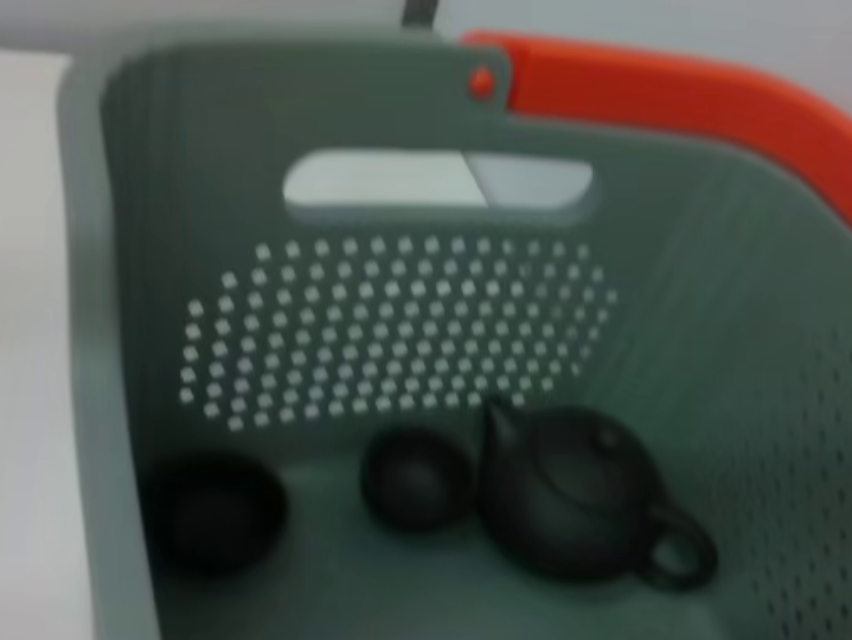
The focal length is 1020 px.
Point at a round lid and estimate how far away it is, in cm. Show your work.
Position in the image: (586, 453)
Edges: (545, 413), (636, 504)
Size in the image = √((636 − 545)² + (504 − 413)²) = 129 px
Physical size ≈ 5.3 cm
Distance = focal length × physical size / size in the image = 1020 × 5.3 / 129 = 41.9 cm
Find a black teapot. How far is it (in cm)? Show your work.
Position in the image: (571, 497)
Edges: (592, 579), (606, 418)
Size in the image = √((606 − 592)² + (579 − 418)²) = 162 px
Physical size ≈ 6.5 cm
Distance = focal length × physical size / size in the image = 1020 × 6.5 / 162 = 40.9 cm
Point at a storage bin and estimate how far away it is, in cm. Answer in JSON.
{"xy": [755, 293], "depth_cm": 38.5}
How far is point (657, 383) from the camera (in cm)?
43.2
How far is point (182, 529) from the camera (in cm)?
37.2
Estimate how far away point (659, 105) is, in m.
0.348
